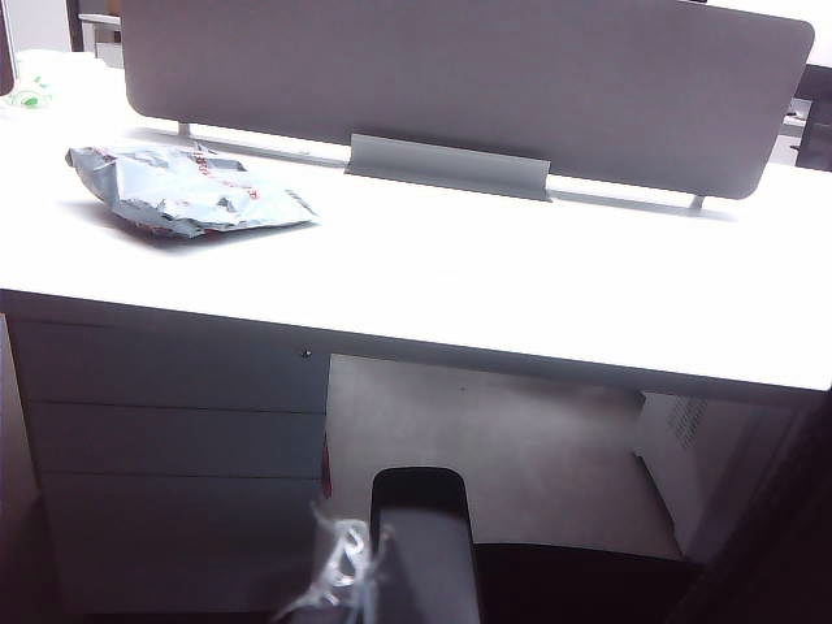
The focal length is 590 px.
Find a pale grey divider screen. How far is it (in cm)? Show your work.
Position in the image: (456, 90)
Opposite edges: (123, 64), (784, 112)
Apparent size = sqrt((784 - 123)^2 + (112 - 64)^2) = 663 px
Real size ≈ 120.3 cm
Distance = focal length * real size / apparent size = 590 * 120.3 / 663 = 107.1 cm
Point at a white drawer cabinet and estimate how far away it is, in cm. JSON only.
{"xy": [169, 454], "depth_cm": 90.6}
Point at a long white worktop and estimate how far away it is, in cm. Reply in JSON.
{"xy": [456, 280], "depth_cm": 66.5}
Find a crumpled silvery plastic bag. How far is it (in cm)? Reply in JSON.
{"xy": [187, 191], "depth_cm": 69.4}
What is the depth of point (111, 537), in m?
0.985
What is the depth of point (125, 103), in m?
1.154
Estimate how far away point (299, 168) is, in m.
1.011
